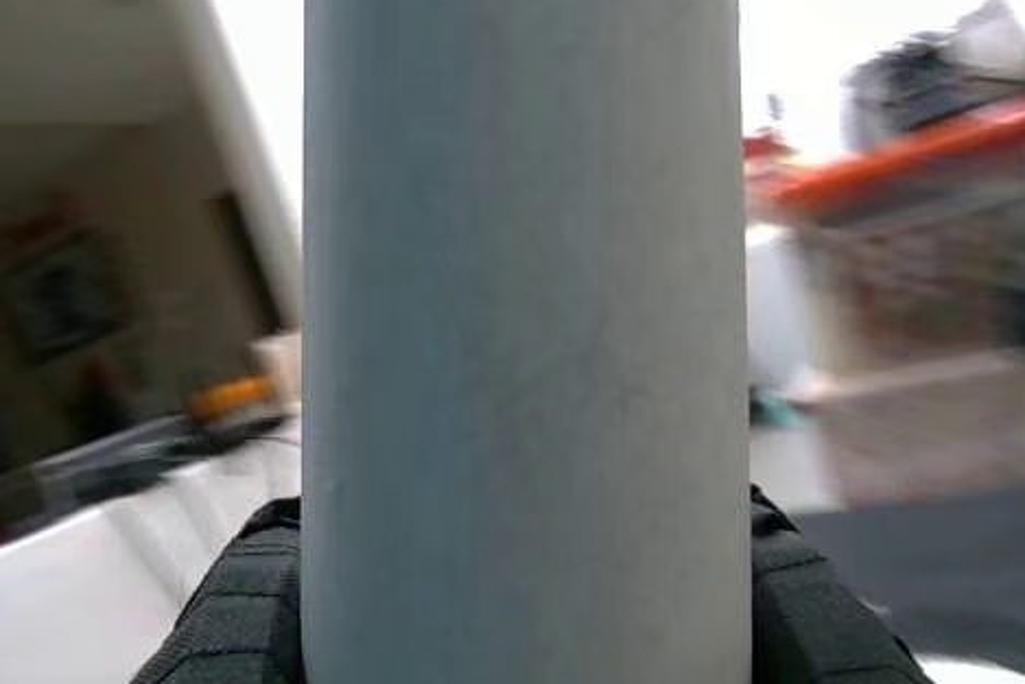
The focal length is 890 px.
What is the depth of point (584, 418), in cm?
5.9
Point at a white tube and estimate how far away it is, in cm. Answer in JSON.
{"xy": [529, 569], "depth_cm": 5.9}
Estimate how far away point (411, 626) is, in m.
0.062
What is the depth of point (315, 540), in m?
0.069
